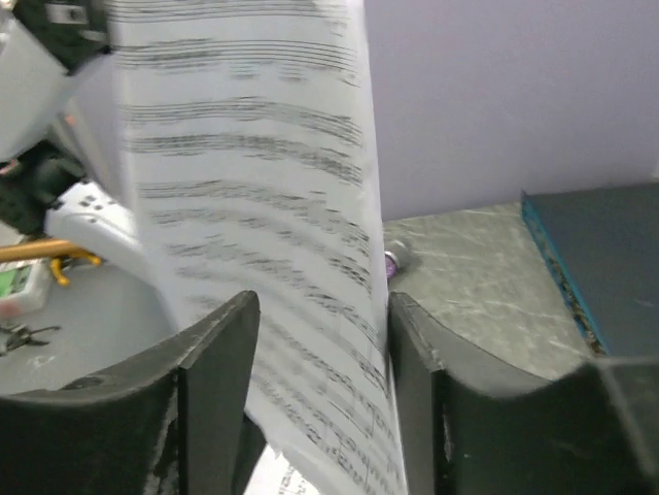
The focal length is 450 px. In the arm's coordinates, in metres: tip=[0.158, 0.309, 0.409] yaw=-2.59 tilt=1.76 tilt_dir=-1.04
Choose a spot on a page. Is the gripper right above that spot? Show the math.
Page: at (246, 90)
Spot straight below the gripper: below the image
Offset right in the image ~ -0.020 m
Offset up in the image ~ 0.046 m
Image right, in the arm's axes = (cos(yaw), sin(yaw)) = (cos(-2.59), sin(-2.59)) = (-0.852, -0.524)
Image up, in the arm's axes = (-sin(yaw), cos(yaw)) = (0.524, -0.852)
Move = offset right * image right + offset up * image up = -0.020 * (-0.852, -0.524) + 0.046 * (0.524, -0.852) = (0.041, -0.029) m
New position = tip + move = (0.158, 0.309) + (0.041, -0.029) = (0.199, 0.280) m
Length of the move = sqrt(0.041**2 + (-0.029)**2) = 0.050 m
Lined up (within 0.02 m)? 0.050 >= 0.02, so no
